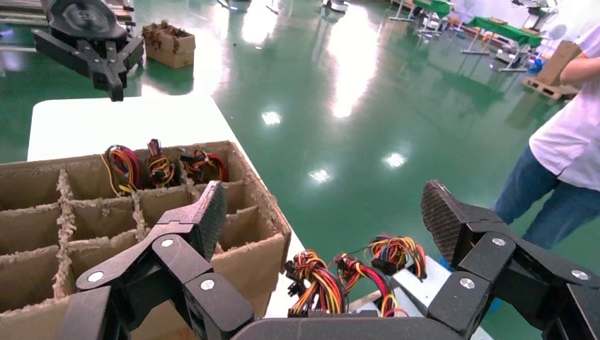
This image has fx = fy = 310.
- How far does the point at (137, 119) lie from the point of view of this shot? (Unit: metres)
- That's 1.046 metres.
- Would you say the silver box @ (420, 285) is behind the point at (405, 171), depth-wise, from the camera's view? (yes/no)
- no
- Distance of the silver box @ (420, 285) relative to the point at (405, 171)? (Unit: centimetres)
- roughly 232.8 centimetres
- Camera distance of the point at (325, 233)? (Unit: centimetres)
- 192.0 centimetres or so.
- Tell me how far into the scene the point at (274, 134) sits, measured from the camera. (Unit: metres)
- Roughly 2.606 metres.
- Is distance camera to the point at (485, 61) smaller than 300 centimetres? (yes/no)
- no
